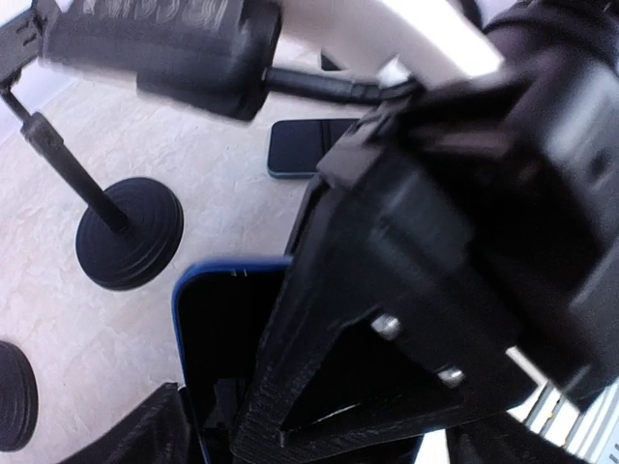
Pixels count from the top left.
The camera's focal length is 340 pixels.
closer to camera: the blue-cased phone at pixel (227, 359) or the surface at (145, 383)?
The blue-cased phone at pixel (227, 359) is in front.
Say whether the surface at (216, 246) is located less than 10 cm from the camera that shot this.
nope
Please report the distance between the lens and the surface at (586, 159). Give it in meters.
It's 0.030 m away.
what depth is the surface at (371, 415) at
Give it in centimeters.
About 7.1 cm.
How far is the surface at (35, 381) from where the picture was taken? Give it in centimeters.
22.0 cm or so.
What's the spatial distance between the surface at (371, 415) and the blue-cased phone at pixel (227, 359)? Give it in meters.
I get 0.038 m.
